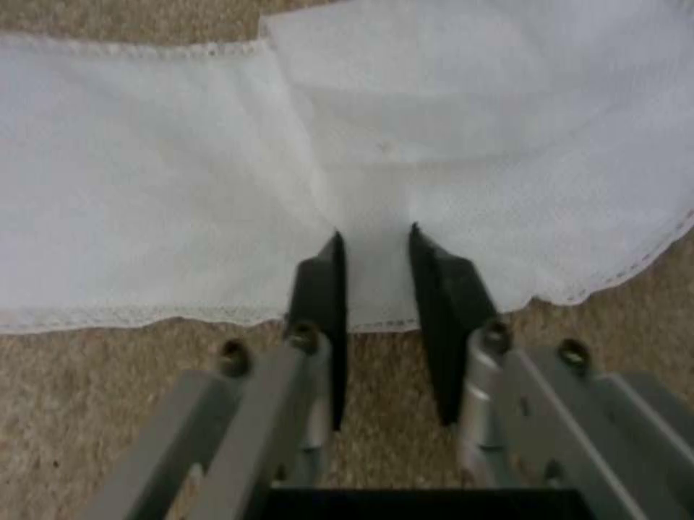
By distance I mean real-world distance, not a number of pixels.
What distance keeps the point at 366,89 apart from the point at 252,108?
4.7 cm

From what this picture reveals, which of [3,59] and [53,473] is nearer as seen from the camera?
[53,473]

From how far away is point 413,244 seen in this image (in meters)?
0.115

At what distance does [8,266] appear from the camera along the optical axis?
13.3cm

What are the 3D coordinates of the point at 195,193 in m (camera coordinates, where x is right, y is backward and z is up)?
(-0.059, -0.135, 0.020)

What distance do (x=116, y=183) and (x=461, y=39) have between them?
0.144m

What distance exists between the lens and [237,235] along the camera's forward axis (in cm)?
13.2

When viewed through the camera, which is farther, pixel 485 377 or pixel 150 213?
pixel 150 213

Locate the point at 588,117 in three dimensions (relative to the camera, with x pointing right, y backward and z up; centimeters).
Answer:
(9.1, -13.2, 4.1)

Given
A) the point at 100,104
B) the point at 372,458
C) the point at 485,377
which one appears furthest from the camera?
the point at 100,104

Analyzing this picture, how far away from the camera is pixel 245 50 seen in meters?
0.148

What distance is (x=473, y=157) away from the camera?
12.9 cm

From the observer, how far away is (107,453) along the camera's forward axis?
12.1 centimetres

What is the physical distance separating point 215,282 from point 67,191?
0.069m

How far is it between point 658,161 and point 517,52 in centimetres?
5.9

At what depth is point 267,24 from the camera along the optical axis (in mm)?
151

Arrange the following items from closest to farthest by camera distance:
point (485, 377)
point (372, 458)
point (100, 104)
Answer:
1. point (485, 377)
2. point (372, 458)
3. point (100, 104)

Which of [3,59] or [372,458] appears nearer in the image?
[372,458]

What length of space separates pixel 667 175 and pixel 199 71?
0.184 metres

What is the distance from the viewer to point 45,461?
12.2 cm

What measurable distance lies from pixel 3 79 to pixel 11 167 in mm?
35

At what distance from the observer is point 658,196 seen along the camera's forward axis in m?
0.127

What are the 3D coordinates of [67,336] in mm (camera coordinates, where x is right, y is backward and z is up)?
(-104, -129, -21)
